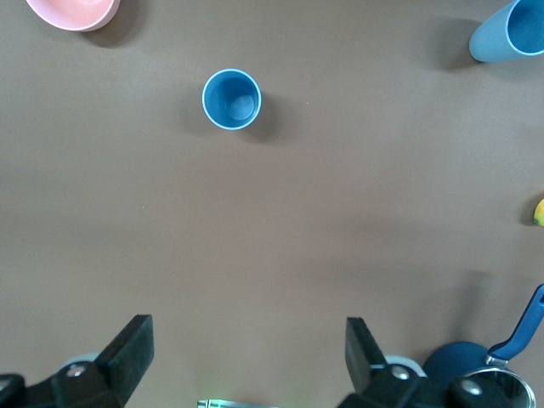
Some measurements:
Query: So how far away from us is the surface at column 354, row 46 in this picture? Tell me briefly.
Result: It's 52.1 centimetres away.
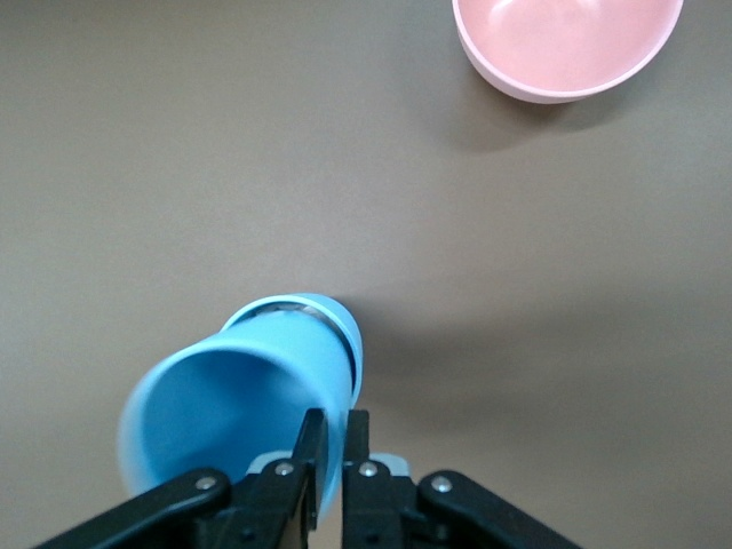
Query: So how far away from us is the surface at column 358, row 256 in this picture? Tell me briefly.
Result: It's 33.0 centimetres away.
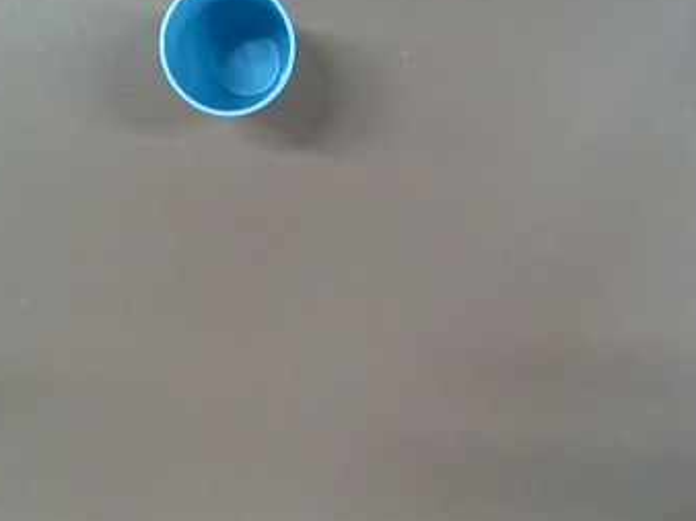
Query: So how far away from us is the surface at column 116, row 89 in this picture? Tell me briefly.
Result: It's 57.5 centimetres away.
